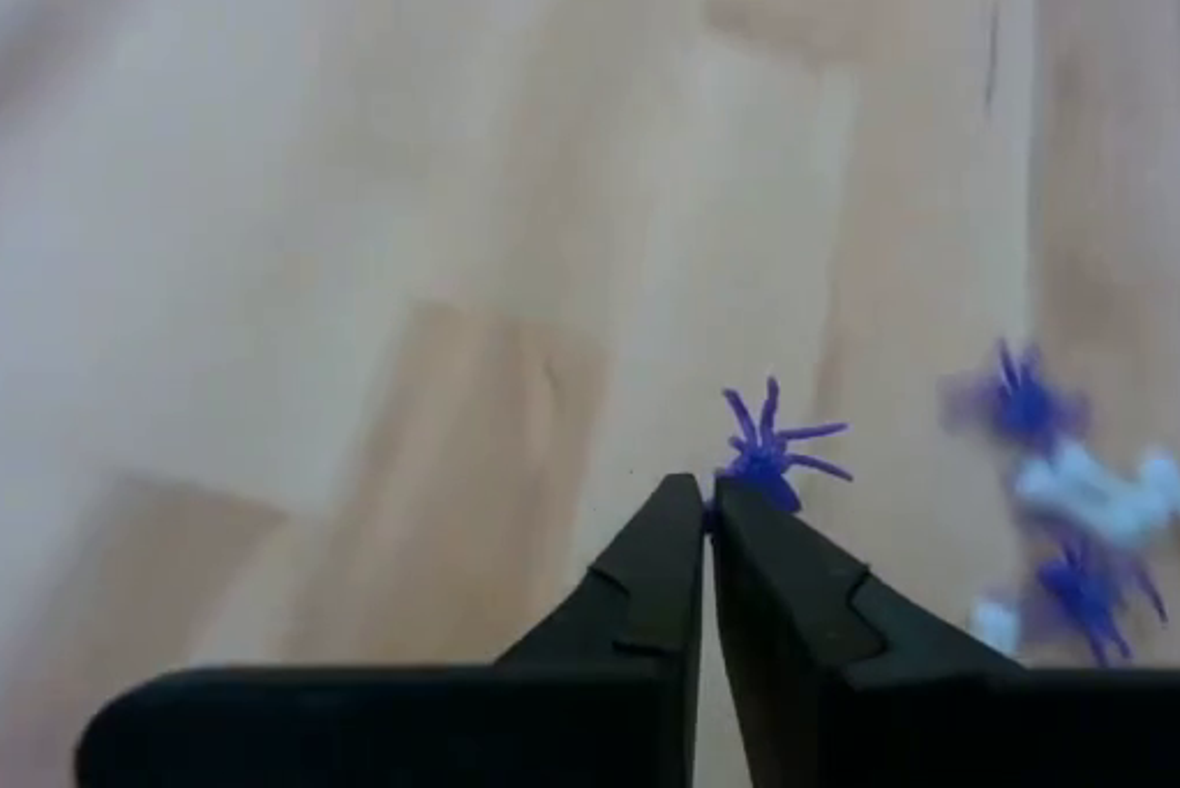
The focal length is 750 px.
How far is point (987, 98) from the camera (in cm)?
19.3
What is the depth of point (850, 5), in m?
0.200
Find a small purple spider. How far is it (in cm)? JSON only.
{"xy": [1010, 398], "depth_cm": 16.2}
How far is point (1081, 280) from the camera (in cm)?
17.6
